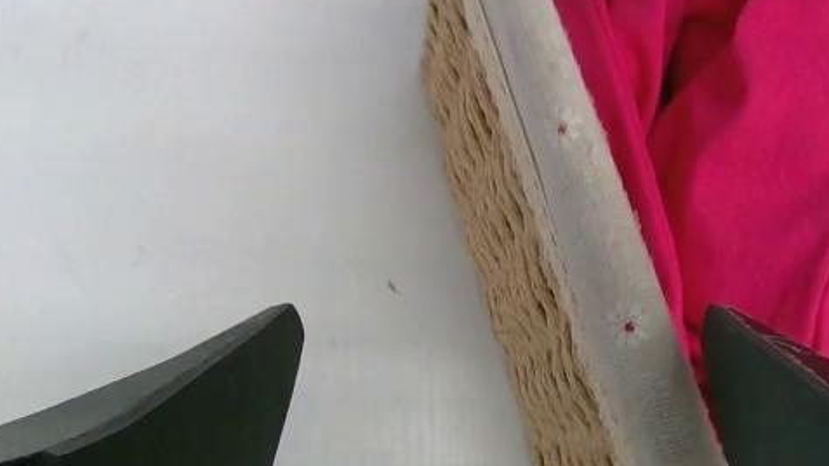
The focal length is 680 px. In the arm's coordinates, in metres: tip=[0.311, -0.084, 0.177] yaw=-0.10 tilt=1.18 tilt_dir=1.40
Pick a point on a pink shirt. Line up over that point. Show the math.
Pink shirt: at (781, 75)
Spot straight below the gripper: (434, 391)
Offset right in the picture ≈ 0.089 m
Offset up in the picture ≈ 0.080 m
Picture right, in the arm's axes = (cos(yaw), sin(yaw)) = (cos(-0.10), sin(-0.10)) = (0.995, -0.100)
Picture up, in the arm's axes = (-sin(yaw), cos(yaw)) = (0.100, 0.995)
Move = offset right * picture right + offset up * picture up = 0.089 * (0.995, -0.100) + 0.080 * (0.100, 0.995) = (0.097, 0.071) m
New position = tip + move = (0.311, -0.084) + (0.097, 0.071) = (0.408, -0.013) m
Length of the move = sqrt(0.097^2 + 0.071^2) = 0.120 m
Already lined up (within 0.02 m)? 0.120 >= 0.02, so no
